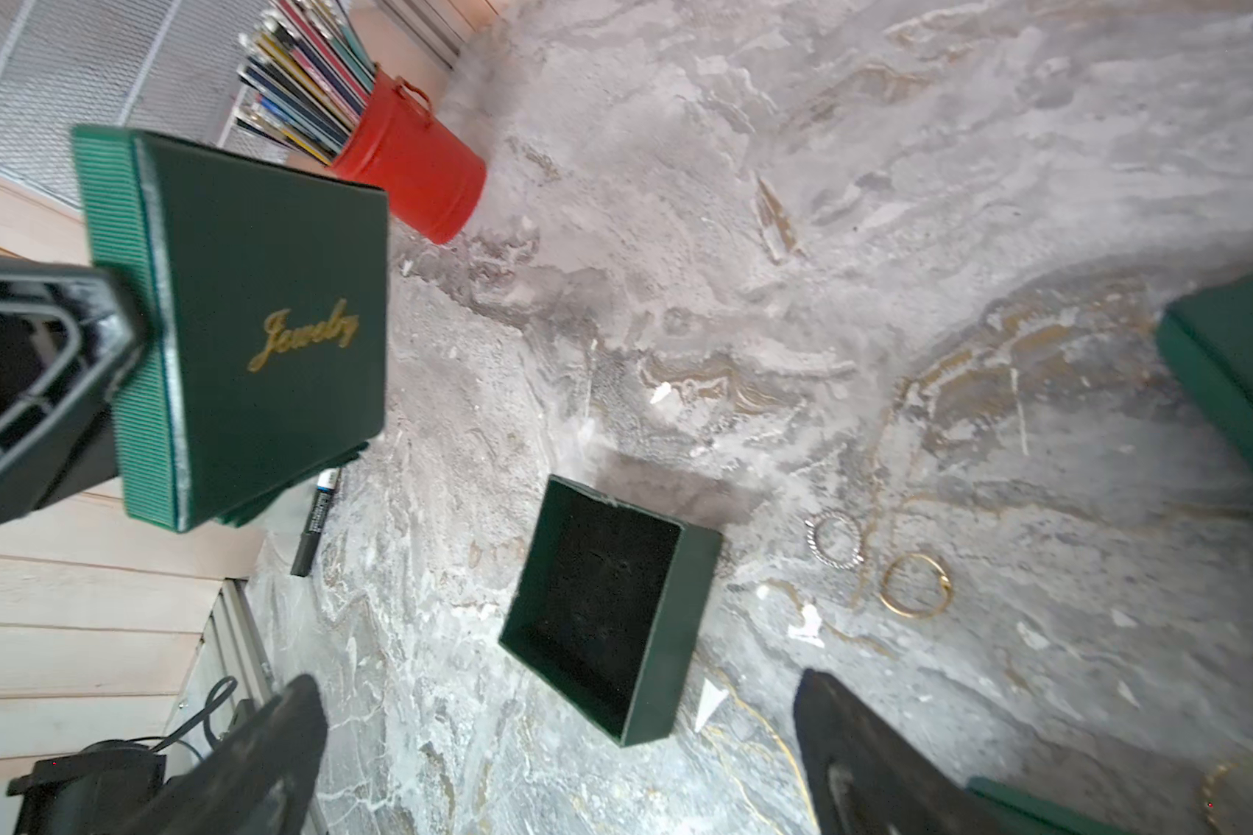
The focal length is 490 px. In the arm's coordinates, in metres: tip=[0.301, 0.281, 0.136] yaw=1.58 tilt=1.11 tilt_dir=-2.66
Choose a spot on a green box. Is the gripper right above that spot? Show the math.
Green box: at (617, 576)
Where the gripper would land: (802, 697)
Error right in the picture ≈ -0.067 m
Error up in the picture ≈ 0.044 m
Picture right, in the arm's axes = (cos(yaw), sin(yaw)) = (cos(1.58), sin(1.58)) = (-0.009, 1.000)
Picture up, in the arm's axes = (-sin(yaw), cos(yaw)) = (-1.000, -0.009)
Move = error right × picture right + error up × picture up = -0.067 × (-0.009, 1.000) + 0.044 × (-1.000, -0.009) = (-0.043, -0.067) m
Target = tip + move = (0.301, 0.281) + (-0.043, -0.067) = (0.258, 0.214) m
Distance to move = √((-0.043)² + (-0.067)²) = 0.080 m
Lined up (within 0.02 m)? 0.080 ≥ 0.02, so no
